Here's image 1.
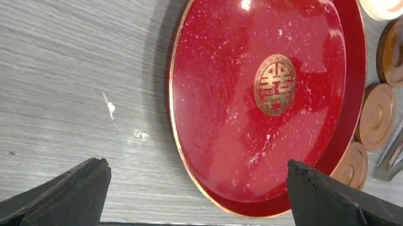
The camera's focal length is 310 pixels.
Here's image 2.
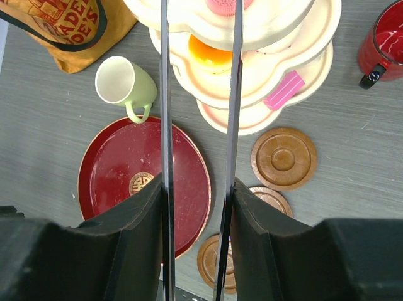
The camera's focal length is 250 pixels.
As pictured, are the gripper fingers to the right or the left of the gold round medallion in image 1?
left
